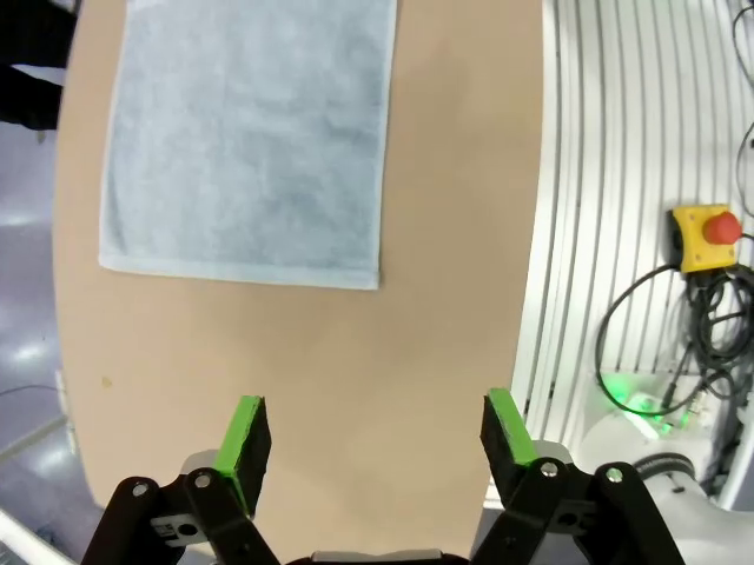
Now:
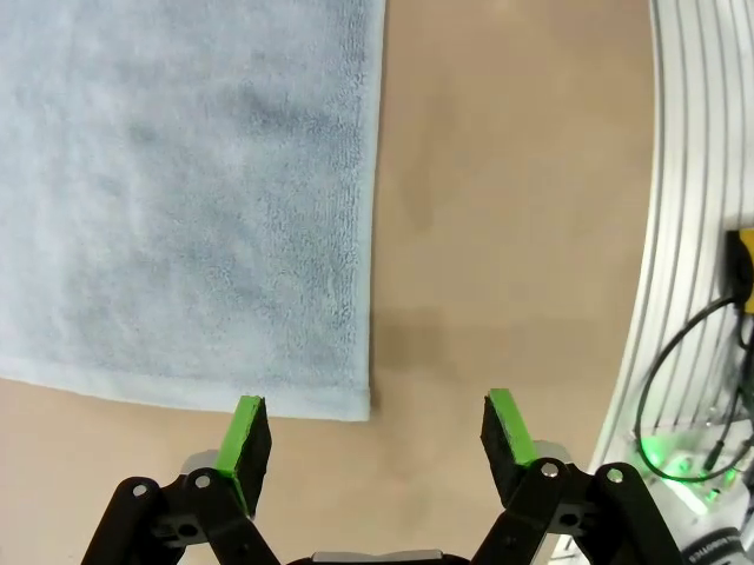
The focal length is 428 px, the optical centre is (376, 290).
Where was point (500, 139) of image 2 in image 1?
[446, 141]
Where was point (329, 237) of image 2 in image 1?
[361, 189]
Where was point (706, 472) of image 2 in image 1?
[662, 409]
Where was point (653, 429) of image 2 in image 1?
[614, 369]
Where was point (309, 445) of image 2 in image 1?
[345, 306]
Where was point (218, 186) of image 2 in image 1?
[308, 164]
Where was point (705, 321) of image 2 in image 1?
[651, 283]
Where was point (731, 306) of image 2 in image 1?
[675, 272]
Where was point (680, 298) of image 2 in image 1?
[625, 264]
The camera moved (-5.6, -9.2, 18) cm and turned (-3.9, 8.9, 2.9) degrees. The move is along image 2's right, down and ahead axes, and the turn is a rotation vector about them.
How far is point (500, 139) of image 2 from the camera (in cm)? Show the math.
Same point in image 1: (446, 141)
Lens distortion: too large to triangulate
Depth by eye ≈ 17.8 cm
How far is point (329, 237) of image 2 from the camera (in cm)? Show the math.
Same point in image 1: (361, 189)
Lens distortion: small
Corrected for the turn = (361, 189) rotated by (3.9, -8.9, -2.9) degrees = (286, 158)
Shift in y = 158 - 237 = -79 px
Pixels from centre = 158 - 290 = -132 px
Depth = (focal length · move down - pixels from centre · move ahead) / shift = (428 · (-9.2) - (-132) · 18) / (-79) = (-3937.6 - (-2376)) / (-79) = -1561.6 / (-79) = 19.8 cm
